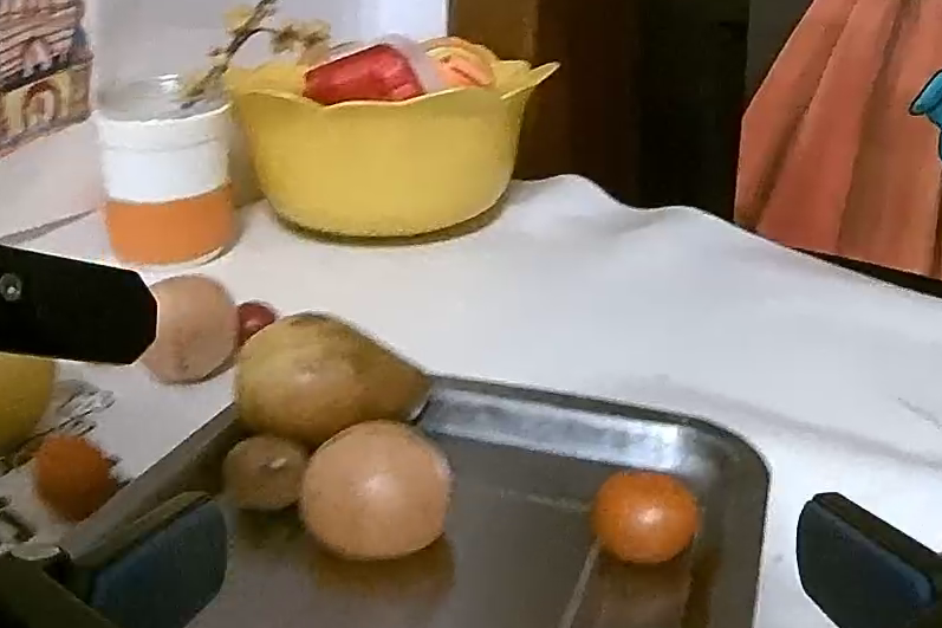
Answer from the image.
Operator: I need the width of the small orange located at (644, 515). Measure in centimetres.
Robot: 3.5 cm
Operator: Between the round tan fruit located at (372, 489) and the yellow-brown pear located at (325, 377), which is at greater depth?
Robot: the yellow-brown pear
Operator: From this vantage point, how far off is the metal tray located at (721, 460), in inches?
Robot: 12.4 in
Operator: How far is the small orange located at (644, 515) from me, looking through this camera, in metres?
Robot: 0.267 m
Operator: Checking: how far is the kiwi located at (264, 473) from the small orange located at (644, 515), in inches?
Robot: 5.0 in
